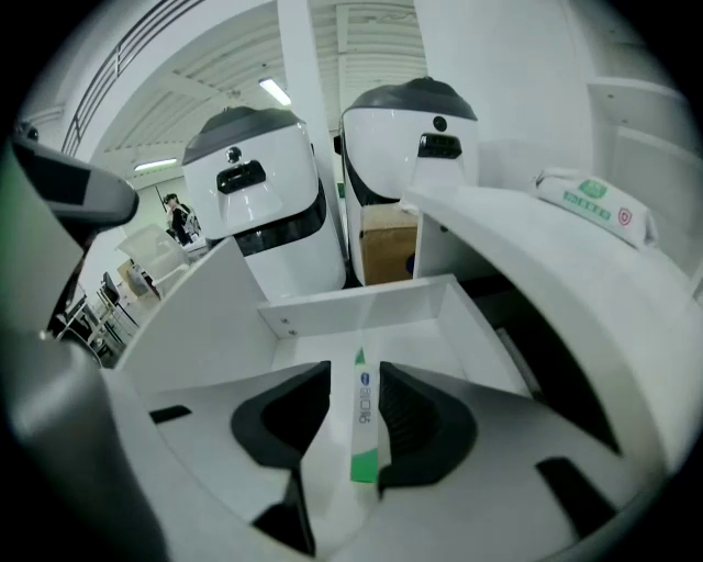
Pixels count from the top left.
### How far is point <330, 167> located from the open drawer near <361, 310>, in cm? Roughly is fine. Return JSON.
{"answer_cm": 123}

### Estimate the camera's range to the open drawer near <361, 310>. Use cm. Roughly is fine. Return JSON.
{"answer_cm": 25}

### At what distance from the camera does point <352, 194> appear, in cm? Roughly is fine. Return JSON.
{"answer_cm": 67}

